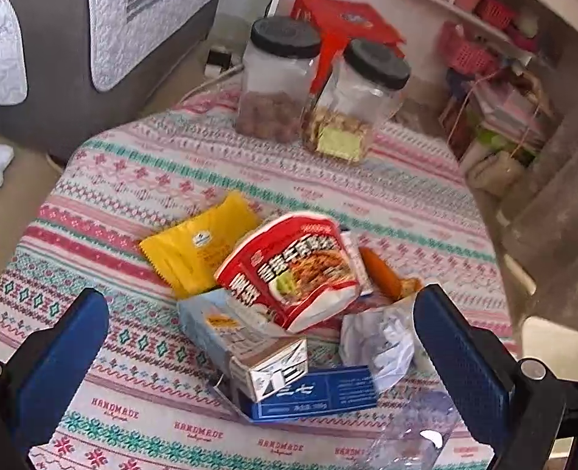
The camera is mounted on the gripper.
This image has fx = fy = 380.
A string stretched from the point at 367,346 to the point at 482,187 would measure 39.6 inches.
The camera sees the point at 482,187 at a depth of 43.9 inches.
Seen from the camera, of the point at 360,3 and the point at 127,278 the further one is the point at 360,3.
